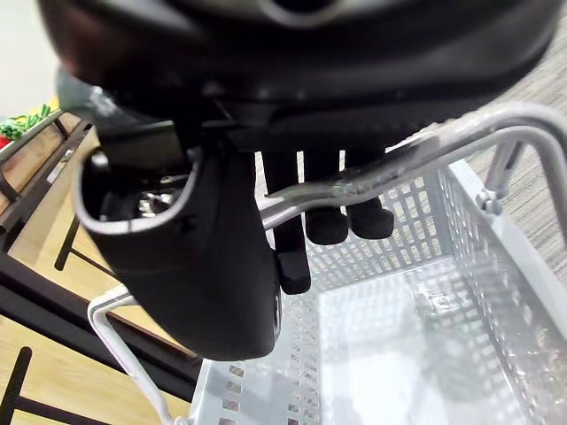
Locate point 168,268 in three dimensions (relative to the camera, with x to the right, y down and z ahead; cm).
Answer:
(-2.7, 1.2, 6.0)

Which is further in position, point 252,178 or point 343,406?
point 343,406

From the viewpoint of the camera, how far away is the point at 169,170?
0.197 feet

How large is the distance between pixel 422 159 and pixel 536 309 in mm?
114

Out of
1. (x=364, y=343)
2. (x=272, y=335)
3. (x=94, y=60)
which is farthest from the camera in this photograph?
(x=364, y=343)

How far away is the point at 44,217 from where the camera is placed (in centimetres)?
57.5

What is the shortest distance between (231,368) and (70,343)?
1.364 feet

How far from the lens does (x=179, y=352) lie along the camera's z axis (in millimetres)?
751

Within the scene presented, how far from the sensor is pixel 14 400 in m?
0.333

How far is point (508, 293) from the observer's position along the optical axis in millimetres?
157

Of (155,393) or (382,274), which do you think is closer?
(155,393)

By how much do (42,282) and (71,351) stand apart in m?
0.135

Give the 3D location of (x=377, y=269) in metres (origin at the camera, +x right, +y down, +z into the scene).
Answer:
(0.118, 0.073, 0.359)

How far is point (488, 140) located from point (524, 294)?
0.353ft

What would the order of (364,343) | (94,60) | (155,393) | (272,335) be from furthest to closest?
(364,343) > (155,393) > (272,335) > (94,60)

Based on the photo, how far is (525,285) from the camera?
0.128m

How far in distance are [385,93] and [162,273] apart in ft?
0.198

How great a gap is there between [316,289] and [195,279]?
13.26 inches

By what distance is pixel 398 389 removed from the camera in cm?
29.2

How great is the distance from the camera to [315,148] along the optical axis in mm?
65

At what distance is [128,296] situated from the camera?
141mm

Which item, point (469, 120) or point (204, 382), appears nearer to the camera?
point (469, 120)

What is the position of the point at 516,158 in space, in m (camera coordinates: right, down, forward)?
(0.082, -0.021, 0.096)
